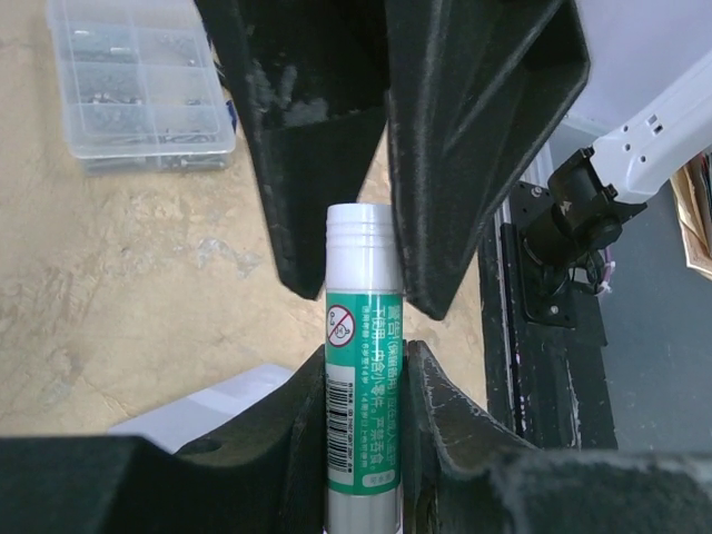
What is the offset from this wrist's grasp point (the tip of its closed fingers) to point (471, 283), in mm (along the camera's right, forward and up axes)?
(123, 376, 8)

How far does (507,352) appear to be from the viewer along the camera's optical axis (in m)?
0.495

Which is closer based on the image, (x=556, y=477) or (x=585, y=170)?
(x=556, y=477)

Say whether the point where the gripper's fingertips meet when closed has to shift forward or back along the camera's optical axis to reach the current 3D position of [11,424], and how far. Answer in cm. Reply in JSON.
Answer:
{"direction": "forward", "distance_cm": 19.5}

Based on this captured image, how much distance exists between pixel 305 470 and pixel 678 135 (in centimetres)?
42.8

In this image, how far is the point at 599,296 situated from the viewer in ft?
1.850

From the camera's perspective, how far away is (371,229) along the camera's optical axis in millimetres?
116

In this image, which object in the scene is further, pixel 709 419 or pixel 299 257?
pixel 709 419

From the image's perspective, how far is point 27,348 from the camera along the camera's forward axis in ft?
1.206

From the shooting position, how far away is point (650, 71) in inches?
25.98

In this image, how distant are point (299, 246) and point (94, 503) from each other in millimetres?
107

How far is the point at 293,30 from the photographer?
0.428 feet

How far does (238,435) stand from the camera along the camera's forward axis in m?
0.082

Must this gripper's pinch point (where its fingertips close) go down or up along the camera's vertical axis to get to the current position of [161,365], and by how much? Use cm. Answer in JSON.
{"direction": "down", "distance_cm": 5.2}

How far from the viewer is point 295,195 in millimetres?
135

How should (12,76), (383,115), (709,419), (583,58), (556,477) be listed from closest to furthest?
(556,477)
(583,58)
(383,115)
(12,76)
(709,419)

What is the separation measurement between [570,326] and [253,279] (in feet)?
1.147

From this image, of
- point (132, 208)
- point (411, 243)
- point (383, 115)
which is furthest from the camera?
point (132, 208)

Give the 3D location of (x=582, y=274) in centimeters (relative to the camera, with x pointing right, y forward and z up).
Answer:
(28.0, 56.6, -0.9)

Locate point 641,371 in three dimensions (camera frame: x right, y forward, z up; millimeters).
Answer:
(334, 527, -122)

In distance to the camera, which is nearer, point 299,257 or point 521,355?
point 299,257

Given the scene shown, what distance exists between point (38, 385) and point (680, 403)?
24.86 inches

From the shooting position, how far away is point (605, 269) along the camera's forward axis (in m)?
0.578

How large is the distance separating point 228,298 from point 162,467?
15.81 inches

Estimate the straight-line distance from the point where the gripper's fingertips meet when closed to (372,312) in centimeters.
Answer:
3.6

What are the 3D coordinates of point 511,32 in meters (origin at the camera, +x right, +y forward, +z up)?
(0.035, 0.105, 0.053)

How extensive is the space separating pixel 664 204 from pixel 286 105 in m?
0.760
